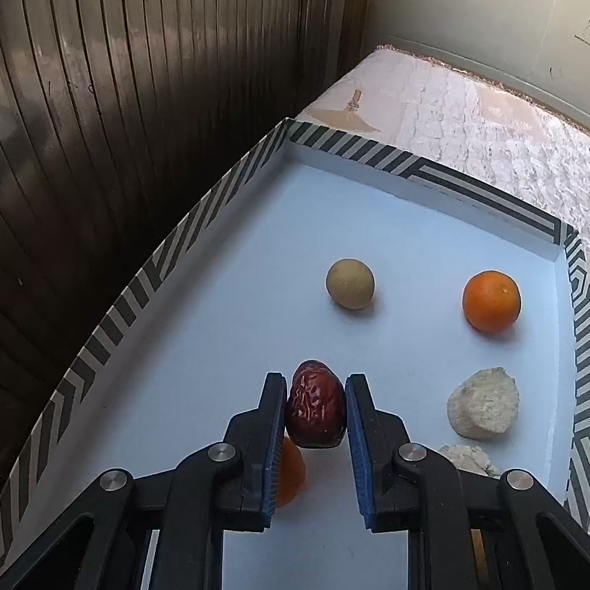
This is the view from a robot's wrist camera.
the tan round fruit at (351,285) - width:
2.4 cm
camera-to-orange at (490,295) distance:
16.7 cm
3D distance between the shallow tray at (229,303) and the orange at (490,295):
13.5 cm
